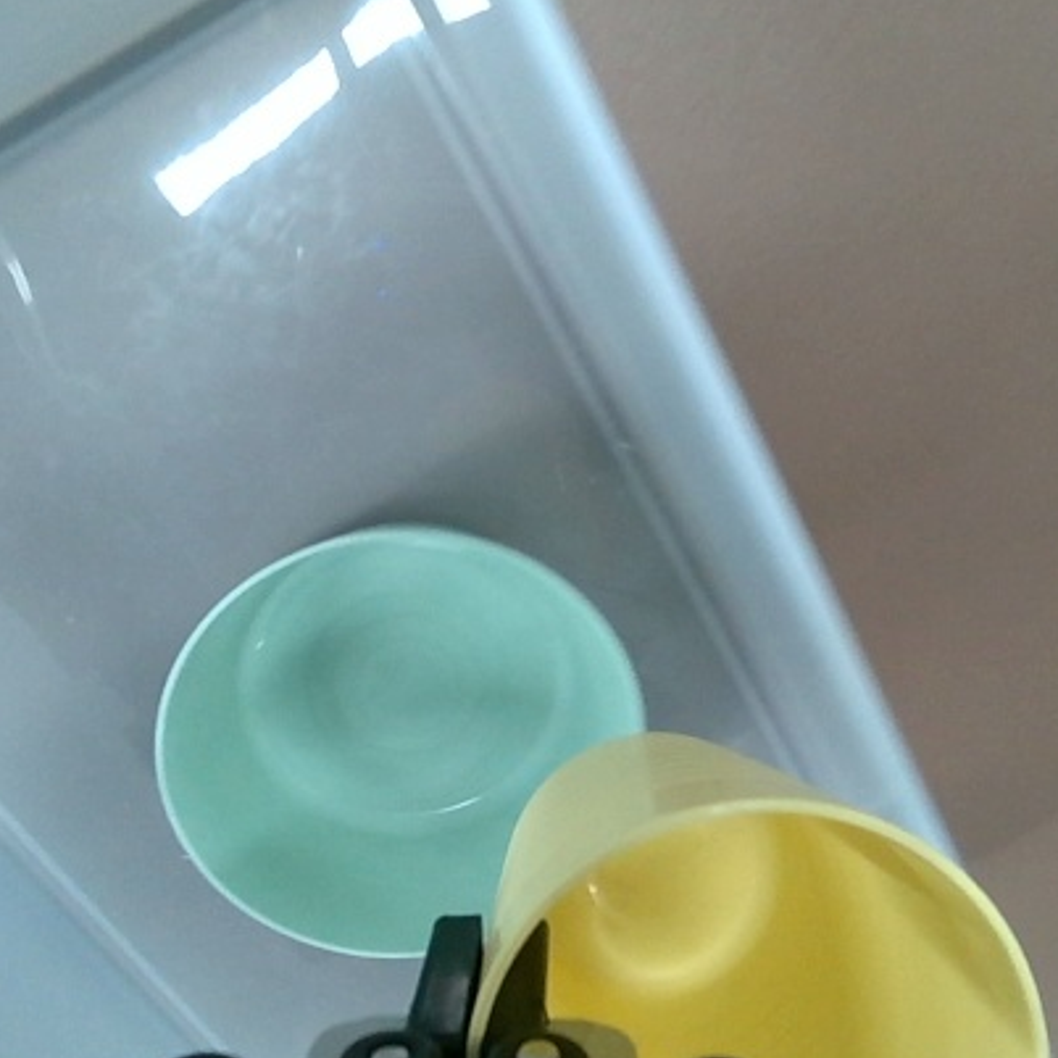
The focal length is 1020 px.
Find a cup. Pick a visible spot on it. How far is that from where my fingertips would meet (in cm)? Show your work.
Where the fingertips would meet: at (489, 976), depth: about 16.4 cm
Cup: at (746, 919), depth: about 21.0 cm
Forward = object depth - fingertip depth = 21.0 - 16.4 = 4.6 cm
Right of the fingertips: about 5.0 cm
Down from the fingertips: about 0.6 cm
Total distance = sqrt(forward^2 + right^2 + down^2) = sqrt(4.6^2 + 5.0^2 + 0.6^2) = 6.8 cm
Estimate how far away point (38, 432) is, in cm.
26.3
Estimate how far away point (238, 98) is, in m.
0.241
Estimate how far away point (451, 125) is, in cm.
25.0
